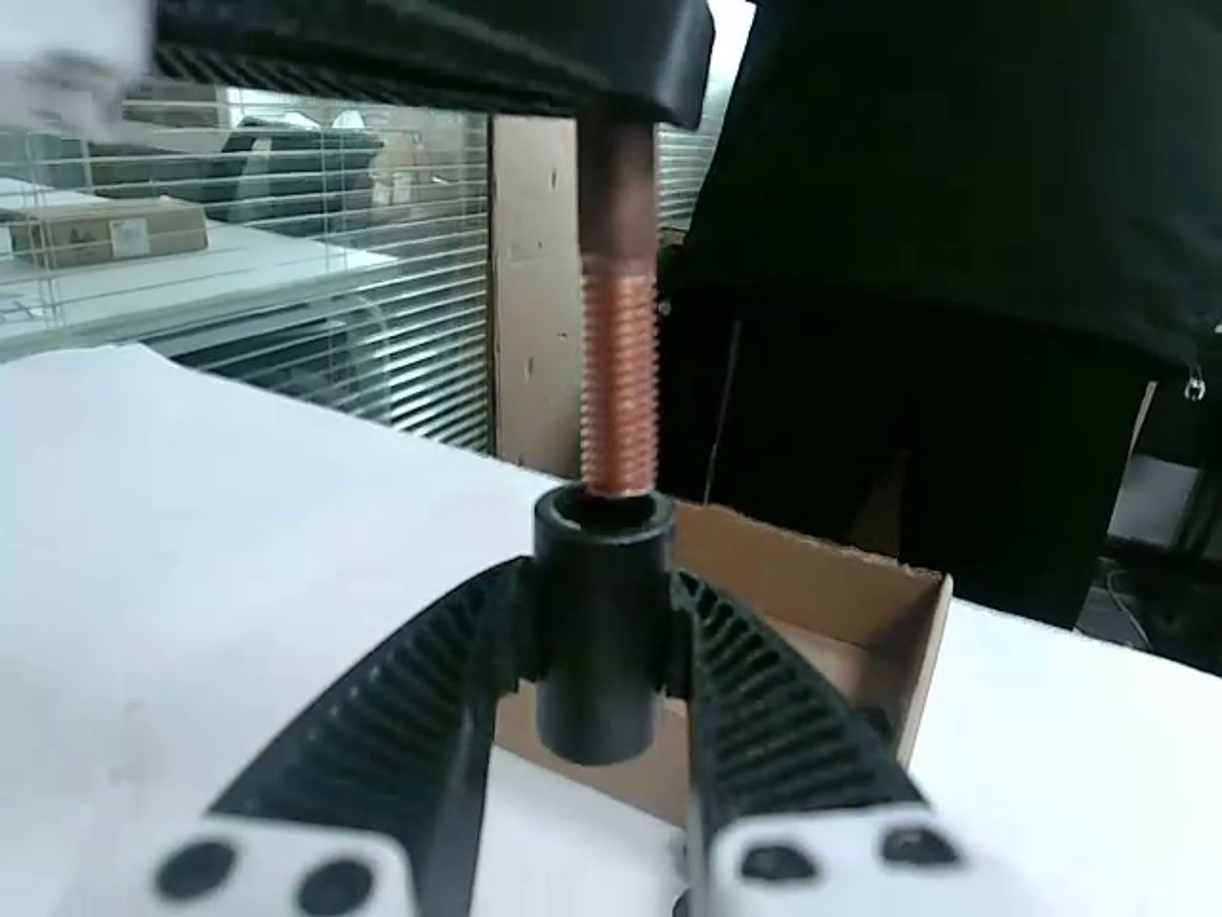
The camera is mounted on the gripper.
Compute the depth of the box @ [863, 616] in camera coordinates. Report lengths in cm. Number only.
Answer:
42.4
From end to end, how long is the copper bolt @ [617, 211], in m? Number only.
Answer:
0.050
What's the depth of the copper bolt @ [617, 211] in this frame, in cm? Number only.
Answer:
11.6
